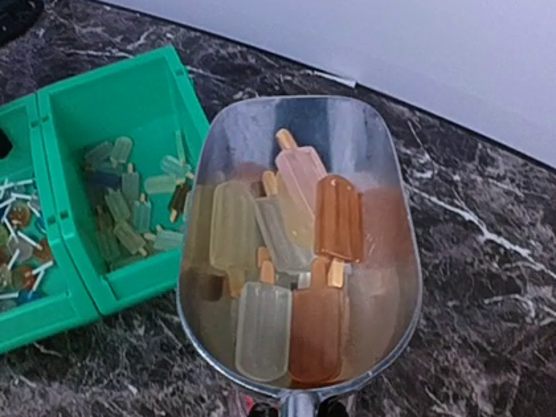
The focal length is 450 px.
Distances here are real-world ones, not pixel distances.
* **the spot at column 429, row 404 to the spot at column 467, row 68 dist:** 0.394 metres
* **closest to lens, the spot at column 467, row 68 or the spot at column 429, row 404:** The spot at column 429, row 404
* **depth to the spot at column 115, row 266:** 0.333 metres
* **the spot at column 335, row 253 distance to camera:** 0.124 metres
* **depth of the spot at column 495, row 416:** 0.321 metres
* **line length the spot at column 176, row 405 to the spot at column 495, row 416:** 0.259 metres
* **depth of the spot at column 176, row 405:** 0.324 metres
* **the spot at column 424, row 299 distance from viewpoint:** 0.390 metres
